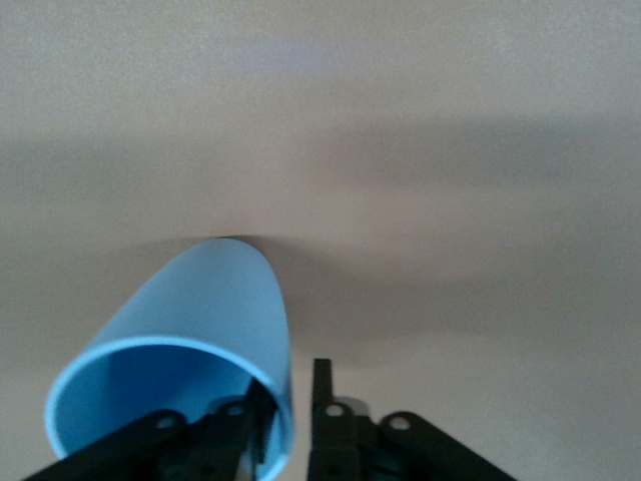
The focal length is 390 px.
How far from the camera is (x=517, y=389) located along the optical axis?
0.251 metres

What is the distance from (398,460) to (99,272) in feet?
0.635

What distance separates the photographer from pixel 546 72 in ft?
0.594

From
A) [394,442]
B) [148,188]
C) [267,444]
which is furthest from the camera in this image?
[148,188]

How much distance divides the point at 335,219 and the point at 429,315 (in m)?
0.082

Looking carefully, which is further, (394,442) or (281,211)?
(281,211)

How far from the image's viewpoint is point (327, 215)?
8.18 inches

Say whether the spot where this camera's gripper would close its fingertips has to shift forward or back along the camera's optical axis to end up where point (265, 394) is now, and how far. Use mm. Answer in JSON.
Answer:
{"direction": "back", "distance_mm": 32}

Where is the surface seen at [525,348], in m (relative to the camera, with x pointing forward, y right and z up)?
(0.239, 0.126, -0.066)

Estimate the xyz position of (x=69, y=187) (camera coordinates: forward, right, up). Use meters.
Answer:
(0.202, -0.134, 0.029)

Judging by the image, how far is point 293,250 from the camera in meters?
0.215

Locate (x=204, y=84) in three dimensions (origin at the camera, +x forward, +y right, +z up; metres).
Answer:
(0.184, -0.056, 0.075)

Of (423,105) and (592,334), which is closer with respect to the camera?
(423,105)

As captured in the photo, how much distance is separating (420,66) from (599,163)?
0.106m

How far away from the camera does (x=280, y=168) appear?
0.652 feet

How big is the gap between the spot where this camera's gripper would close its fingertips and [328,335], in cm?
7.4

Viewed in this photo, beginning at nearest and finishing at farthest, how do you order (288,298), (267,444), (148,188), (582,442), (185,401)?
1. (267,444)
2. (185,401)
3. (148,188)
4. (288,298)
5. (582,442)

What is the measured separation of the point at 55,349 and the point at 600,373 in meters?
0.347

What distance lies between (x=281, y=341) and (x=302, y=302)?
7.3cm

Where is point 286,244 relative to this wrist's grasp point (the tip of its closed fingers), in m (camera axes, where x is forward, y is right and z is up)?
(0.050, -0.009, 0.059)

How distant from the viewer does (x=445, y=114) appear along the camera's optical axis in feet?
0.618

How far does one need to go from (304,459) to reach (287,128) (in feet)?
0.748

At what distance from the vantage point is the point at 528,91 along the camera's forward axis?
0.184 meters

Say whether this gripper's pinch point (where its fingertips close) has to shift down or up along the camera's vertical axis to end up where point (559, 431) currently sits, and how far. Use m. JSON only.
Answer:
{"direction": "down", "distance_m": 0.071}

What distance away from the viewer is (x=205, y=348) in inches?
4.56

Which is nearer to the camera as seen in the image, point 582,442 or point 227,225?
point 227,225

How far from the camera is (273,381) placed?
0.126m
